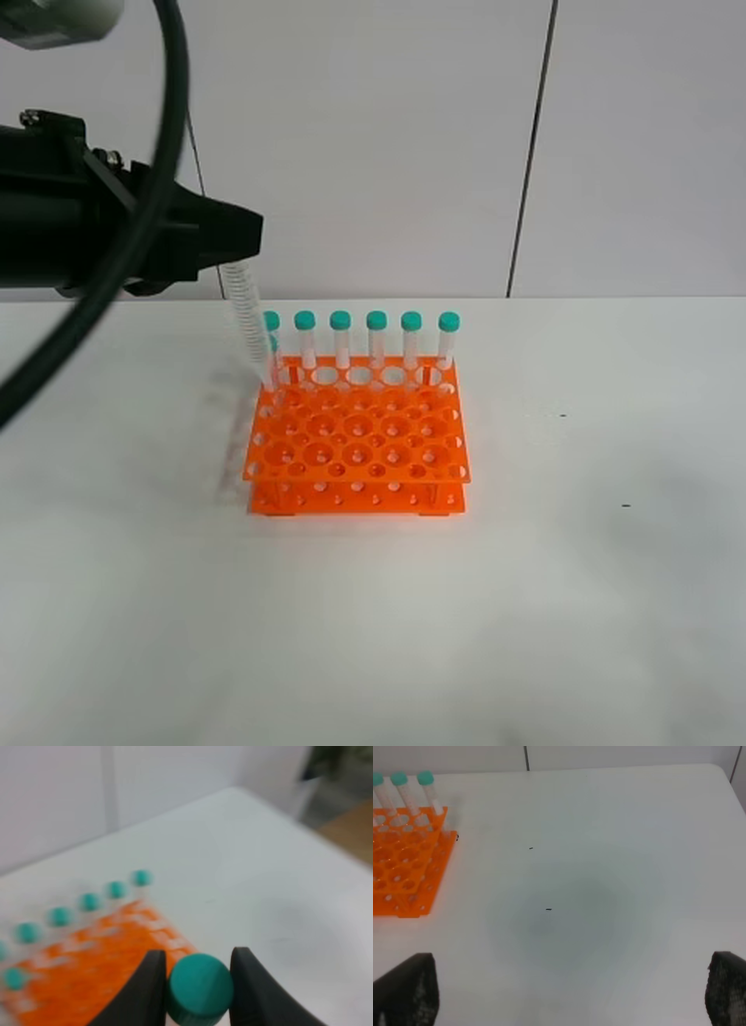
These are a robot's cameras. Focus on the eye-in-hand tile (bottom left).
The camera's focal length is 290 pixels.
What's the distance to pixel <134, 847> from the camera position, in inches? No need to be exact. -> 24
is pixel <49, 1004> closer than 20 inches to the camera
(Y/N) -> Y
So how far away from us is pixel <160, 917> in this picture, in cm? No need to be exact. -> 48
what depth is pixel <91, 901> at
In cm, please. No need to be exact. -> 47
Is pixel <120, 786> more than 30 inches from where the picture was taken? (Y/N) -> N
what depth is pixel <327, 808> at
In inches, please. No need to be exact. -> 80
